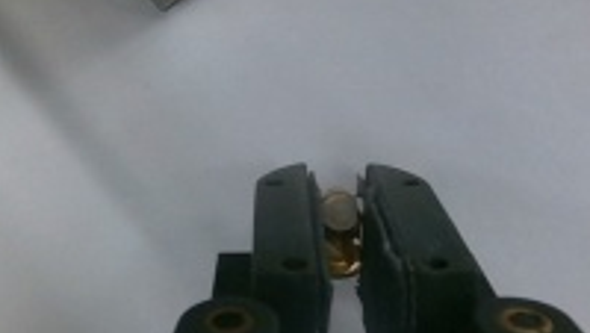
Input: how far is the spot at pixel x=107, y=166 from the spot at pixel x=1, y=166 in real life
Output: 0.8 inches
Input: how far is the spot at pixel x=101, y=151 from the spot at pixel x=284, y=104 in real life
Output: 1.4 inches
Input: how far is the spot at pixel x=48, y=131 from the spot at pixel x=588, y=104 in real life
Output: 3.9 inches
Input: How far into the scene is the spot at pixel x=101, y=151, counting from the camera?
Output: 4.8 inches
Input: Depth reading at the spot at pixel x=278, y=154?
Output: 4.7 inches
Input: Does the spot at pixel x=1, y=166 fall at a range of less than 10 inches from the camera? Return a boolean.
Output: true
